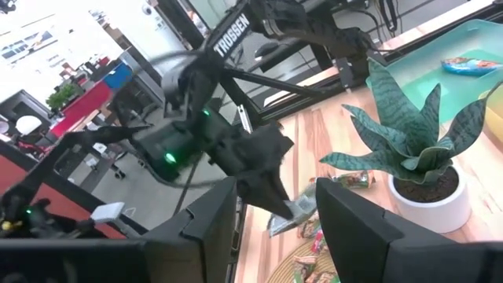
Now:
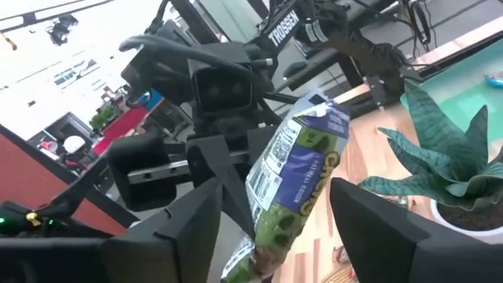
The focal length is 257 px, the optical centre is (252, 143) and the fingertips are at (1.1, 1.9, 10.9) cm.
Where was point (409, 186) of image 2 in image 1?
[368, 162]
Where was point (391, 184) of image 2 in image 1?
[352, 159]
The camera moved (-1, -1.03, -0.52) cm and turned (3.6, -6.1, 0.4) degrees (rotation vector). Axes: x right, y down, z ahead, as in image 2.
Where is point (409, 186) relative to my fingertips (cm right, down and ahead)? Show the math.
Match in image 1: (368, 162)
Lens distortion: small
Without the rotation = (368, 162) rotated by (-3.6, 6.1, -0.4) degrees = (404, 179)
Disparity in y = 179 − 186 = -7 px, too small to triangulate
Depth ≈ 29.8 cm
Right of the camera ≈ 18.4 cm
Down from the camera ≈ 5.0 cm
From the fingertips = (right, down, depth) − fingertips = (18.4, 5.0, 29.8) − (1.1, 1.9, 10.9) = (17.3, 3.1, 18.9) cm
Would the fingertips close on that exact spot? no
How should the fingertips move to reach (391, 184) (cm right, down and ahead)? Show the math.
Match in image 1: (352, 159)
Lens distortion: small
Without the rotation = (352, 159) rotated by (-3.6, 6.1, -0.4) degrees = (386, 176)
Disparity in y = 176 − 184 = -8 px, too small to triangulate
Depth ≈ 30.0 cm
Right of the camera ≈ 16.4 cm
Down from the camera ≈ 4.8 cm
From the fingertips = (right, down, depth) − fingertips = (16.4, 4.8, 30.0) − (1.1, 1.9, 10.9) = (15.3, 2.9, 19.1) cm
Would the fingertips close on that exact spot? no
